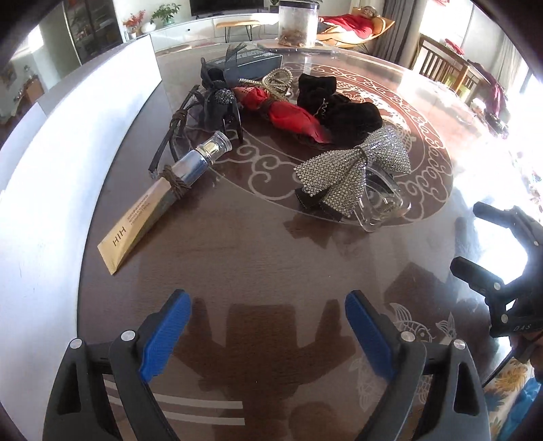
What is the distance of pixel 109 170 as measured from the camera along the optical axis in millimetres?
170

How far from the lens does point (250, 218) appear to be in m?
0.150

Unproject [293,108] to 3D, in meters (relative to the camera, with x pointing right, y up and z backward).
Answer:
(0.024, 0.115, -0.163)

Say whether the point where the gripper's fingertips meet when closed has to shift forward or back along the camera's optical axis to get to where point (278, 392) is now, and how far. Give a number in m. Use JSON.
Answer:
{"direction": "back", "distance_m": 0.026}

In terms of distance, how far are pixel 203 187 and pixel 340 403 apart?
0.625 feet

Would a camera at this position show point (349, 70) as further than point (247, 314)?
Yes

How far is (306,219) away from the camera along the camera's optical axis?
0.150 meters

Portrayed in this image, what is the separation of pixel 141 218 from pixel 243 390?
0.456 feet

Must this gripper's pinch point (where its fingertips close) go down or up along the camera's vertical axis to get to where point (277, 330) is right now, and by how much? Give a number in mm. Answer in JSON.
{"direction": "down", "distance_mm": 24}

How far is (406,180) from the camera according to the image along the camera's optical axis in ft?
0.563

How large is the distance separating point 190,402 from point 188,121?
0.847 ft

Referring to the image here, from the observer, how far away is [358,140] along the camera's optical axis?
0.524 feet

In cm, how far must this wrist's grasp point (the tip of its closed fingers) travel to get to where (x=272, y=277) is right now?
0.9

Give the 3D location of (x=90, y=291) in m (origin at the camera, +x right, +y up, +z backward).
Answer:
(-0.145, -0.046, -0.123)

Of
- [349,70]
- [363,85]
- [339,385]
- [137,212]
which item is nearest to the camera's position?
[339,385]

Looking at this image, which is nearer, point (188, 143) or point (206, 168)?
point (206, 168)

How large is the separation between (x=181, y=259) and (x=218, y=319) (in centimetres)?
4.8

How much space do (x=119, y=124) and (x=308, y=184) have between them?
22.6 centimetres

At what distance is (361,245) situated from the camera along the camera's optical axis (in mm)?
143

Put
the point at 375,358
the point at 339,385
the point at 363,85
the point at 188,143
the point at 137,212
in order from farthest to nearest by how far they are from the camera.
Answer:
the point at 363,85 > the point at 188,143 > the point at 137,212 > the point at 339,385 > the point at 375,358

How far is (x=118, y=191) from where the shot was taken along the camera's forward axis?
0.160m

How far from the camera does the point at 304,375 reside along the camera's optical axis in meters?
0.109

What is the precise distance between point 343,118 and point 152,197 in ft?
0.552

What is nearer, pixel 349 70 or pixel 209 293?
pixel 209 293

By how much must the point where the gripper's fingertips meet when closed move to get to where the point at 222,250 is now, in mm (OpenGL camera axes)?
(-30, 25, -10)

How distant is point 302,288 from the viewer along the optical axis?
131mm

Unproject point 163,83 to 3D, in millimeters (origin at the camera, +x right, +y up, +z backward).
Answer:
(-171, 253, -250)
